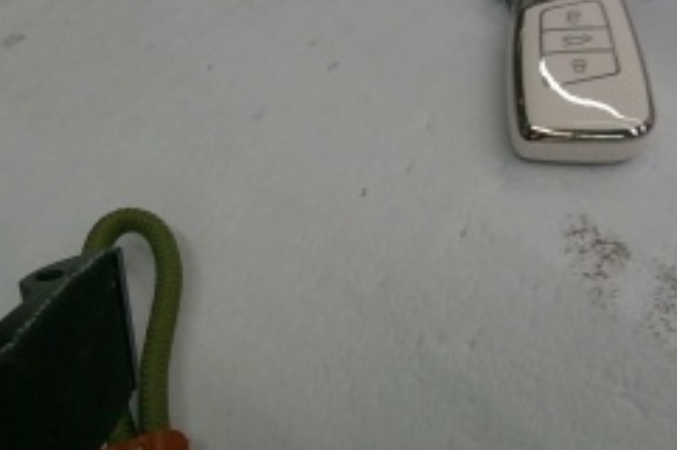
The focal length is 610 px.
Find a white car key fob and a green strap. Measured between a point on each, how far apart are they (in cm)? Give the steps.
White car key fob: at (582, 113), depth ≈ 17.4 cm
Green strap: at (127, 220), depth ≈ 17.4 cm
Difference across the image ≈ 13.4 cm
Depth difference = 17.4 − 17.4 = 0.0 cm
Total distance = √(difference across the image² + depth difference²) = √(13.4² + 0.0²) = 13.4 cm
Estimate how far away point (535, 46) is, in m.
0.19
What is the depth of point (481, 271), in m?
0.17
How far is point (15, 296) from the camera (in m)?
0.17
